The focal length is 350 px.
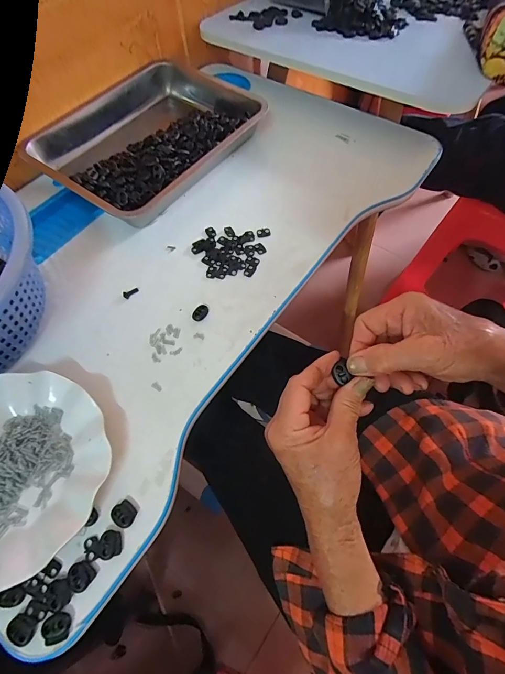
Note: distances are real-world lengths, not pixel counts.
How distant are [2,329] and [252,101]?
18.71 inches

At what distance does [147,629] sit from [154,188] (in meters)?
0.958

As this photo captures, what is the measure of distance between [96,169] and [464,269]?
1.293 m

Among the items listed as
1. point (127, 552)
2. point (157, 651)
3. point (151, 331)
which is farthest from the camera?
point (157, 651)

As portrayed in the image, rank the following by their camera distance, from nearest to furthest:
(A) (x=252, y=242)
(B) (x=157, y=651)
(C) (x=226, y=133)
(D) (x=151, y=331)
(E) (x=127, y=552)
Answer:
(E) (x=127, y=552), (D) (x=151, y=331), (A) (x=252, y=242), (C) (x=226, y=133), (B) (x=157, y=651)

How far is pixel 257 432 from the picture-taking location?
0.534m

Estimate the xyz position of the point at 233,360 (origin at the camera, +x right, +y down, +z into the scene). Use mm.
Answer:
(-20, 26, 380)

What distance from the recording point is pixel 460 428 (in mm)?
386

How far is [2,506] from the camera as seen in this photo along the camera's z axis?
0.310 m

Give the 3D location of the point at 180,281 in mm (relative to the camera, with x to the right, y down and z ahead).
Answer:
(-89, -69, 433)

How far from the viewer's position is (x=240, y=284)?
1.403ft

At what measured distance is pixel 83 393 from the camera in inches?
13.56

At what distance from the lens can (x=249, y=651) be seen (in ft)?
2.627

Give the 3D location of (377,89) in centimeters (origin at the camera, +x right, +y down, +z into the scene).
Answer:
(18.2, -35.8, 50.5)

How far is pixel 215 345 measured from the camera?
0.389 metres

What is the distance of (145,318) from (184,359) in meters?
0.073

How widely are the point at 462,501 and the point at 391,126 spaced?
21.93 inches

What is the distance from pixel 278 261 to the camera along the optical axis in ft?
1.470

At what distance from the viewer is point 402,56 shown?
23.23 inches

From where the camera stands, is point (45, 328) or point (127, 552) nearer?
point (127, 552)

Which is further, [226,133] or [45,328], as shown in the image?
[226,133]

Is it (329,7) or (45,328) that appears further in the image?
(329,7)

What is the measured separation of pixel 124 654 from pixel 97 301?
0.861 metres
